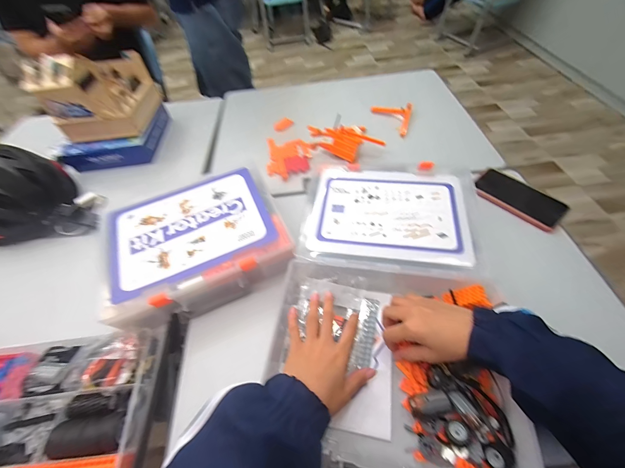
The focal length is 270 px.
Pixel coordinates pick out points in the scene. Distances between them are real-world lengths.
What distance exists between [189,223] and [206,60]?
77.1 cm

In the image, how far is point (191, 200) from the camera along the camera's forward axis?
49.8cm

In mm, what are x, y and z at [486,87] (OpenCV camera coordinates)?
(1388, -1176, 2151)

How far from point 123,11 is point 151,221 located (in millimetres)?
1149

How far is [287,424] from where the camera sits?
253 millimetres

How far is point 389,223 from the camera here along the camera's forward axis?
470 mm

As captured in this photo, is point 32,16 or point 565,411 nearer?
point 565,411

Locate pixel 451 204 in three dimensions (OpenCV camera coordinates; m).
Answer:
(0.248, -0.054, 0.481)

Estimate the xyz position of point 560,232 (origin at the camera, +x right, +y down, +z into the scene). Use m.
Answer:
(0.454, -0.003, 0.492)

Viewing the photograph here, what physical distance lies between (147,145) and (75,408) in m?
0.574

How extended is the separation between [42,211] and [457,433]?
826 mm

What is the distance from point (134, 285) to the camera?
405 mm

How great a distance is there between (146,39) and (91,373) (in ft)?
4.451

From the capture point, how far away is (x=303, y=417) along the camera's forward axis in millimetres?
263

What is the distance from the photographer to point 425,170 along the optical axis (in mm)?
530

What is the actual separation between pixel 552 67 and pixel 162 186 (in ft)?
8.936

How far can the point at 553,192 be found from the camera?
1.245 metres

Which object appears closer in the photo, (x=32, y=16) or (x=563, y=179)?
(x=32, y=16)

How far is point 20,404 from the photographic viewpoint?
1.250 feet

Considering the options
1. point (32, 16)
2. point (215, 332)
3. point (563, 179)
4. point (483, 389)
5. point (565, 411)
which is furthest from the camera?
point (563, 179)

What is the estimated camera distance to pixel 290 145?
698 millimetres

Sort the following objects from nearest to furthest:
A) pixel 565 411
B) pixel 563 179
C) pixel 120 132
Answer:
1. pixel 565 411
2. pixel 120 132
3. pixel 563 179

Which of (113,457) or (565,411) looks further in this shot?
(113,457)
